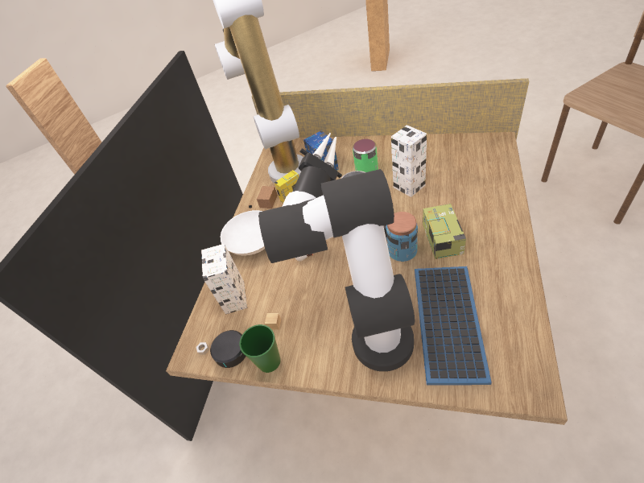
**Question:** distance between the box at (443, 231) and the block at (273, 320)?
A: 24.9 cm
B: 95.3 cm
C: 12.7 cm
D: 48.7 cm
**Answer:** D

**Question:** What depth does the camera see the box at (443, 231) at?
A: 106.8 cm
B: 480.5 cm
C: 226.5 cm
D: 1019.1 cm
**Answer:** A

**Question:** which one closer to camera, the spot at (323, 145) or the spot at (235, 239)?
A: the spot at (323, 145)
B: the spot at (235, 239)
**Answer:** A

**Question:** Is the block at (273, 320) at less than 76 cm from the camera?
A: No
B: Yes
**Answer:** A

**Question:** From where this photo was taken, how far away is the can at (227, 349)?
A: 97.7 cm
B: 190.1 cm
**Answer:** A

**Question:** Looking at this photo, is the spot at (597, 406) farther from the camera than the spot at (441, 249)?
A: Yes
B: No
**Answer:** A

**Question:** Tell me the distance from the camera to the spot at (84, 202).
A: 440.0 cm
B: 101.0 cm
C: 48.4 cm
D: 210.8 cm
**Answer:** B

